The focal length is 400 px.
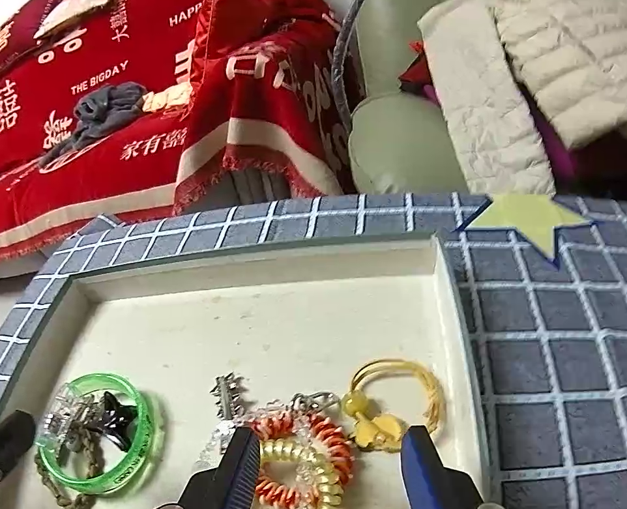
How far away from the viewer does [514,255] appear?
265 mm

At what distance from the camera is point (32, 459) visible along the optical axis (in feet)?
0.643

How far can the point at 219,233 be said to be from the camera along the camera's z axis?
1.143 ft

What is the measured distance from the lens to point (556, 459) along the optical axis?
0.149 meters

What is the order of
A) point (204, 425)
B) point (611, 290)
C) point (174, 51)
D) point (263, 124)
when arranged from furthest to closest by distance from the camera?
point (174, 51) → point (263, 124) → point (611, 290) → point (204, 425)

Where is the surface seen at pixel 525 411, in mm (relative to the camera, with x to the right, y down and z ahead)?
(110, 76, 173)

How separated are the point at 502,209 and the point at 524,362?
15.2 centimetres

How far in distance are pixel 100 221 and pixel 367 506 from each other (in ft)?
1.484

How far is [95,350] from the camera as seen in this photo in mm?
264

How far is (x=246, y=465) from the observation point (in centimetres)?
9.2

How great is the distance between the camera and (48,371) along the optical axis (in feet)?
0.819

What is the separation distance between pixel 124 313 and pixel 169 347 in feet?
0.225

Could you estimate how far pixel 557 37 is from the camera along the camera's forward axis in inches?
16.27

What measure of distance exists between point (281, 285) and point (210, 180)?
0.657 metres

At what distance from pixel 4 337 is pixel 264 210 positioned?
11.25 inches

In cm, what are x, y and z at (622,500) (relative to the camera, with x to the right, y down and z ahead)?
(15.0, 10.8, 12.1)

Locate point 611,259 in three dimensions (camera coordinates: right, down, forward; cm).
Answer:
(22.5, -0.8, 24.6)

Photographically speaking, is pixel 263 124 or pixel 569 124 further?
pixel 263 124

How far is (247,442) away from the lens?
100mm

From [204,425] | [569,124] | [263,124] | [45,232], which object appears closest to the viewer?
[204,425]

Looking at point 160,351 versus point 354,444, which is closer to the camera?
point 354,444

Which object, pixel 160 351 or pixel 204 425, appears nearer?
pixel 204 425

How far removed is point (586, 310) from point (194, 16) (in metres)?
1.506
